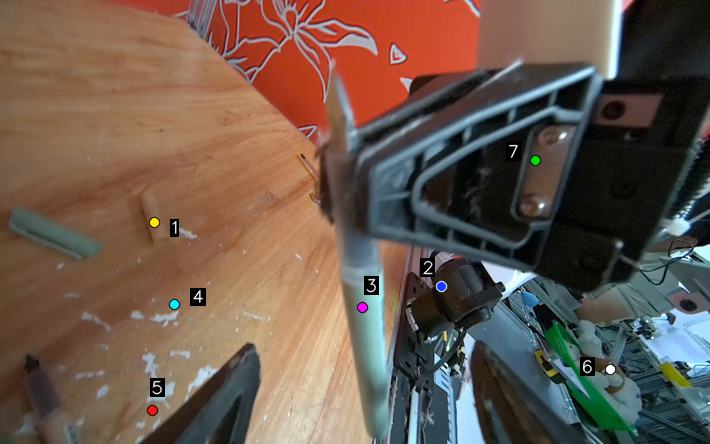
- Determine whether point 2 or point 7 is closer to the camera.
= point 7
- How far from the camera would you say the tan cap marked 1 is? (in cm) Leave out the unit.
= 26.2
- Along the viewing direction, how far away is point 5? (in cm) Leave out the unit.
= 18.3
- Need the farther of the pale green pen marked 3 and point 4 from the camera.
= point 4
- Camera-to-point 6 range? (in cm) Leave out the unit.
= 98.6
